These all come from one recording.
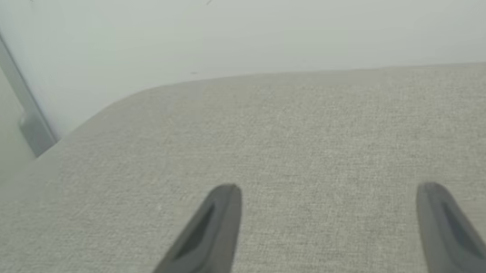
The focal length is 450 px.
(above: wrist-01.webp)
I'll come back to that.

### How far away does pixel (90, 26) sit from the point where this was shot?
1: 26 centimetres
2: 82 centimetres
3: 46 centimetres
2

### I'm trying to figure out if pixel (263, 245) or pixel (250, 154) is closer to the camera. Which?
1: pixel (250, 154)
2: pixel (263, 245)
2

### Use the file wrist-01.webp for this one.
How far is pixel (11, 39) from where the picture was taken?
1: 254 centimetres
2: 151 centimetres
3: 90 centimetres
3

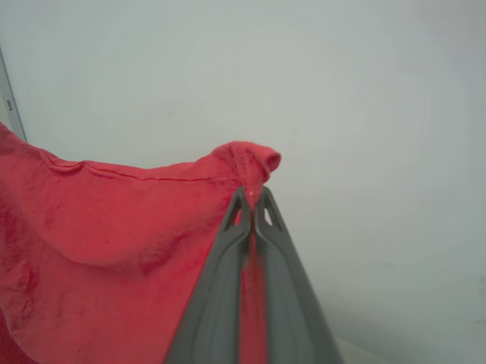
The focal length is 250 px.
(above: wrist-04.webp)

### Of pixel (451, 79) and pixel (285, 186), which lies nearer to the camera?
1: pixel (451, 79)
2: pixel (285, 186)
1

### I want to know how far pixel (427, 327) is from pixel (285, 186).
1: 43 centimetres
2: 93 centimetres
1

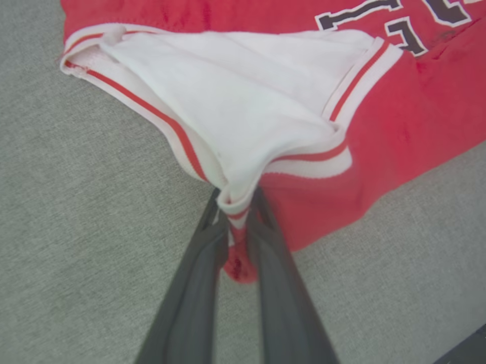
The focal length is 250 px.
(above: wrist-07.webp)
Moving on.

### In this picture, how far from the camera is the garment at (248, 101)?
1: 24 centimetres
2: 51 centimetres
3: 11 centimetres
3

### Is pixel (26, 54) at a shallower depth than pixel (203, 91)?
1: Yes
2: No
2

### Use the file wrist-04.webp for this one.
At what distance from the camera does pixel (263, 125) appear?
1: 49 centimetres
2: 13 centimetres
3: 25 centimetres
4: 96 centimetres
1

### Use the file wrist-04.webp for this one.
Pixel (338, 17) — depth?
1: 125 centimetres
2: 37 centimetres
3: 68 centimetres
2

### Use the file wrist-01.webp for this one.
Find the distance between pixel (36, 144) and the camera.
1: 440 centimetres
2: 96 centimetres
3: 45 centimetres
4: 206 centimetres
2

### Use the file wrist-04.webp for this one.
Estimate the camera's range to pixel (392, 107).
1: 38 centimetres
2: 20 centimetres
1

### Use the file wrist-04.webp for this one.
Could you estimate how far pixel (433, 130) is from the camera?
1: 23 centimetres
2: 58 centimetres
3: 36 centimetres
3

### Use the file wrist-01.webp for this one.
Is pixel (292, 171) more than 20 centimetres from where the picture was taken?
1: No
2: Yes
2

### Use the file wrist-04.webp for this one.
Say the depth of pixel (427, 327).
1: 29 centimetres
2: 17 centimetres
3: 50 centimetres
3

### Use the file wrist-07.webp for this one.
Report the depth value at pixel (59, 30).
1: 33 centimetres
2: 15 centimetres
2

